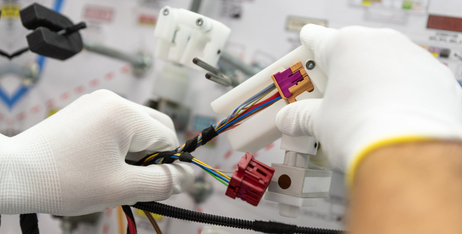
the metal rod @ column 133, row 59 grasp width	0.010 m
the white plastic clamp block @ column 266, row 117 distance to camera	0.302 m
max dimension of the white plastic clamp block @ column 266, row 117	0.094 m
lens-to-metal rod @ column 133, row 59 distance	0.482 m
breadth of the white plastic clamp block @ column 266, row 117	0.050 m
